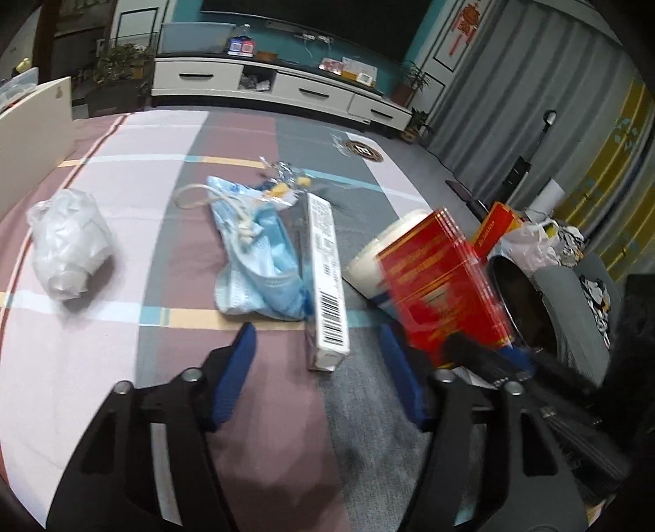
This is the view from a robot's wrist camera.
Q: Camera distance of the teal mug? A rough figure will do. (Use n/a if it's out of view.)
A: n/a
Q: Find the long white carton and give the pixel. (Use n/a if it's out of view.)
A: 327,282
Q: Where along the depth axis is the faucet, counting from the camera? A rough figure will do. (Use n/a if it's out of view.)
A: n/a
